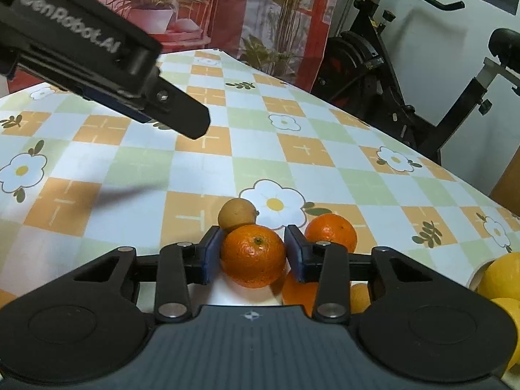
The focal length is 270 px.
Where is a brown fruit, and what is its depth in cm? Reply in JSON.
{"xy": [238, 212], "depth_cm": 15.7}
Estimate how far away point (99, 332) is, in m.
0.043
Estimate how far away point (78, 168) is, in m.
0.188
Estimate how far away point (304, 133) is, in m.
0.302
